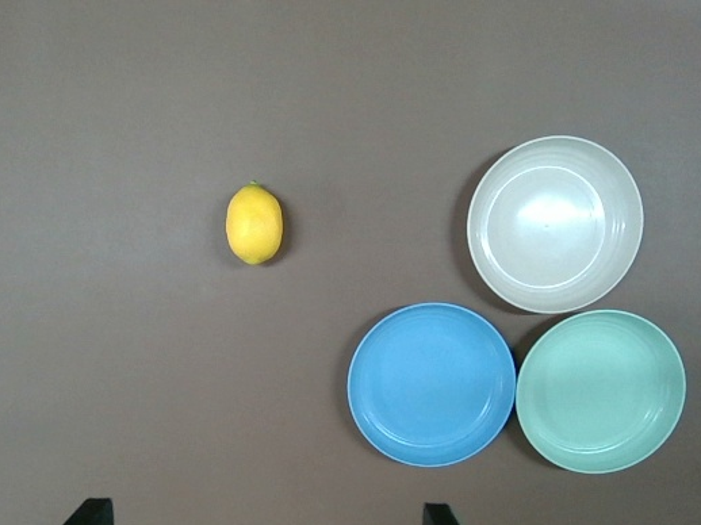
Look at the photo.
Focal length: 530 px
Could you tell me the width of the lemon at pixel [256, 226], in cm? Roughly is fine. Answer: Approx. 6 centimetres.
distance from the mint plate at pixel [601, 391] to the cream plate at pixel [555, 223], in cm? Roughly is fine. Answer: Approx. 21 centimetres.
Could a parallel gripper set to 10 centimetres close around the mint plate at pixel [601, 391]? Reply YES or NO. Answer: NO.
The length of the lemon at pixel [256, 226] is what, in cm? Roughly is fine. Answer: Approx. 9 centimetres.
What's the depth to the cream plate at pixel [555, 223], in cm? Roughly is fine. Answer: Approx. 61 centimetres.
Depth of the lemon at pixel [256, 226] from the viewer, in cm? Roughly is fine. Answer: Approx. 56 centimetres.
